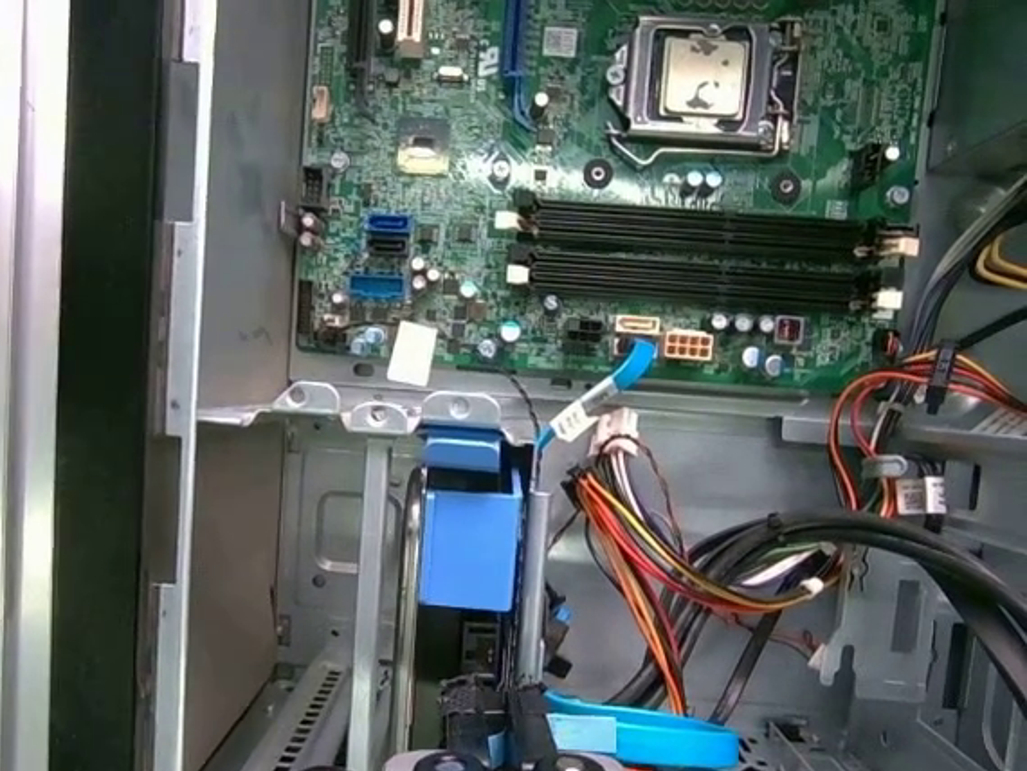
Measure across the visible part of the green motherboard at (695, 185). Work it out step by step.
Real size ≈ 24.8 cm
Endpoints: (303, 162), (911, 198)
Apparent size = √((911 − 303)² + (198 − 162)²) = 609 px
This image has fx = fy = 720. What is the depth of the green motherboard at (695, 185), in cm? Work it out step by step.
Depth = focal length × real size / apparent size = 720 × 24.8 / 609 = 29.3 cm
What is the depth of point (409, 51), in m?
0.28
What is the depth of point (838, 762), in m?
0.30
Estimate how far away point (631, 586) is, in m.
0.25
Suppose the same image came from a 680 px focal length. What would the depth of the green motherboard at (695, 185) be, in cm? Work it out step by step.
Depth = focal length × real size / apparent size = 680 × 24.8 / 609 = 27.7 cm
